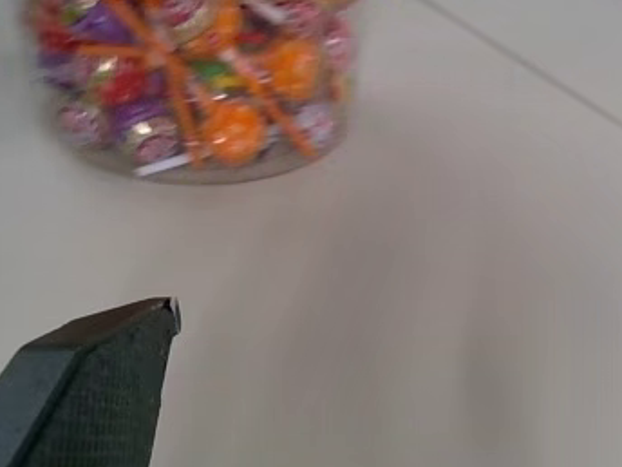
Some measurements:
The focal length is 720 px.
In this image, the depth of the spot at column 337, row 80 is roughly 10.4 inches.
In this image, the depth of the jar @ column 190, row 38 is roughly 9.2 inches.
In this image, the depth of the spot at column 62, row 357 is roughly 3.0 inches.
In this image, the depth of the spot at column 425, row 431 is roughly 6.9 inches.
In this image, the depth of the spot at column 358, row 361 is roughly 7.7 inches.
